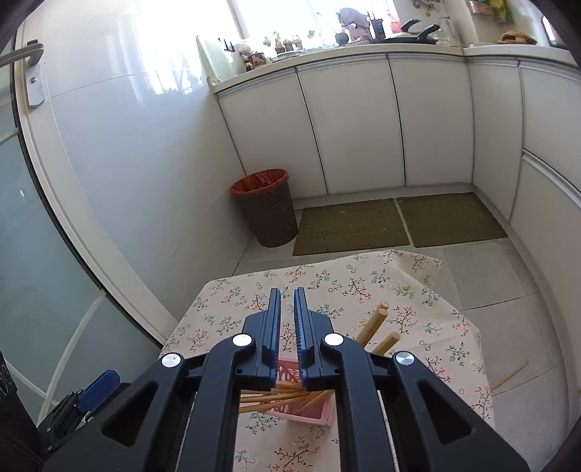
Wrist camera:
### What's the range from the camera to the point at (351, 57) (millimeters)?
Close to 713 mm.

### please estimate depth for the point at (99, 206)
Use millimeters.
Estimated at 408 mm.

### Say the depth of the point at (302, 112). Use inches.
Around 36.1 in.

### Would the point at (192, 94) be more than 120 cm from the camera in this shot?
nope

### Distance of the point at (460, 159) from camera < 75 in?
yep

